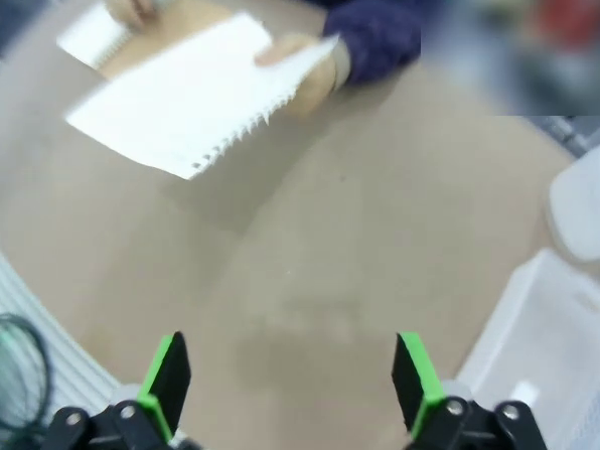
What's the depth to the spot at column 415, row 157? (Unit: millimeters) 438 millimeters
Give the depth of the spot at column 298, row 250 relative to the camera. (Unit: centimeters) 41.2 centimeters
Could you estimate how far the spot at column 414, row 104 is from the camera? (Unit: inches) 18.1 inches
